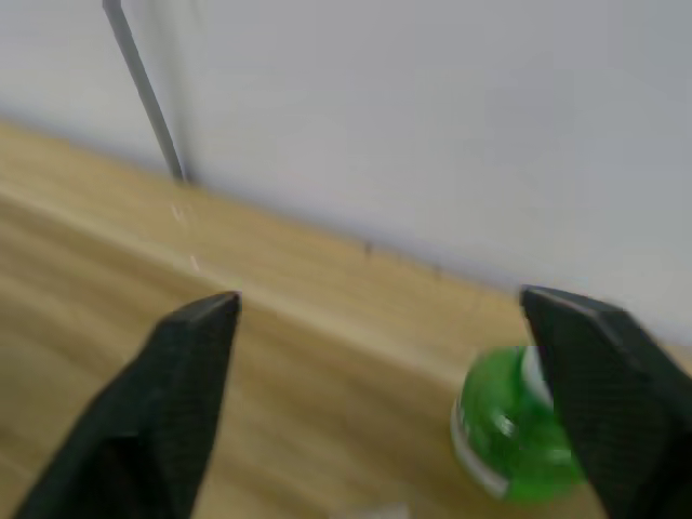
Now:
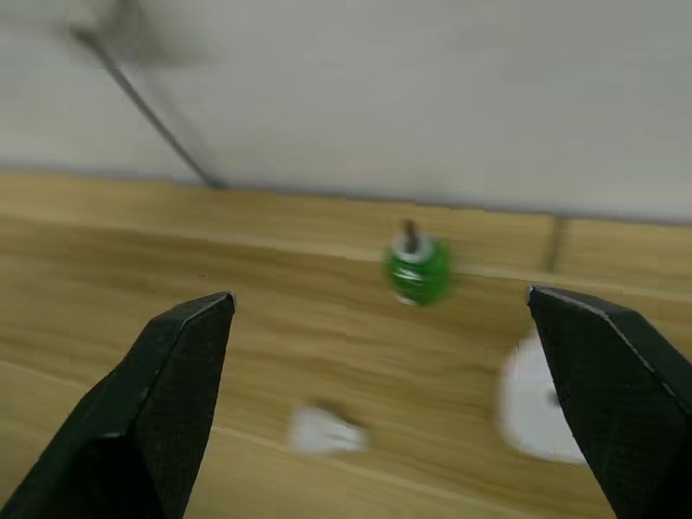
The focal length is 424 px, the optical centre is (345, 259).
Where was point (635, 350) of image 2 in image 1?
on the gripper
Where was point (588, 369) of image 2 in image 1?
on the gripper
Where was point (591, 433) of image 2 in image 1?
on the gripper
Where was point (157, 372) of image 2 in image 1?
on the gripper
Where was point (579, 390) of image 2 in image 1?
on the gripper
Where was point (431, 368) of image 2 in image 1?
out of view
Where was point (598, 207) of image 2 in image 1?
out of view
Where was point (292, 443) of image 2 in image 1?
out of view
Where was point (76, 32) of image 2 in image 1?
out of view
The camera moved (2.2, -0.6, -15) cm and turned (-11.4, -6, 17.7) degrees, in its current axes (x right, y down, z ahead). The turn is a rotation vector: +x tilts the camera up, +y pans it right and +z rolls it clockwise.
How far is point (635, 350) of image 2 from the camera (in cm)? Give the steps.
In image 1: it moves with the camera, so can't triangulate
Depth by eye ≈ 6.7 cm
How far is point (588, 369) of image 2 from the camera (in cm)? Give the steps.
In image 1: it moves with the camera, so can't triangulate
Depth by eye ≈ 7.7 cm
